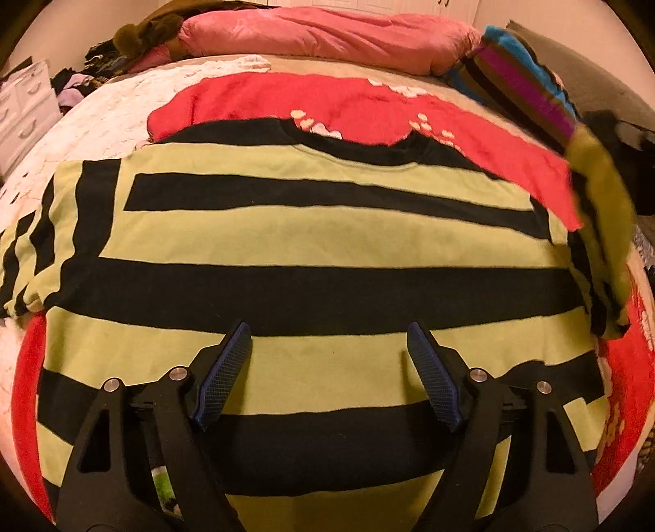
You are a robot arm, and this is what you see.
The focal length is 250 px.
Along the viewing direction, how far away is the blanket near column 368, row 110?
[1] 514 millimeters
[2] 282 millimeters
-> [2]
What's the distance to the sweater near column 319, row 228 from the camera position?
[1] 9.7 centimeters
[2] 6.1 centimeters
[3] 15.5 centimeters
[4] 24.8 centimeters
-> [3]
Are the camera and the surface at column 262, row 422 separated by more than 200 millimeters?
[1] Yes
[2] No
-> [2]
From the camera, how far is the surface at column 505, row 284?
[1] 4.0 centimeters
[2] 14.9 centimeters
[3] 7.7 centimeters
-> [2]
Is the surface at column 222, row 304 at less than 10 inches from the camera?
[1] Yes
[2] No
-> [1]
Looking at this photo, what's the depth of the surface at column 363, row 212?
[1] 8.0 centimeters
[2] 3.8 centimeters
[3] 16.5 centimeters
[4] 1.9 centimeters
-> [3]
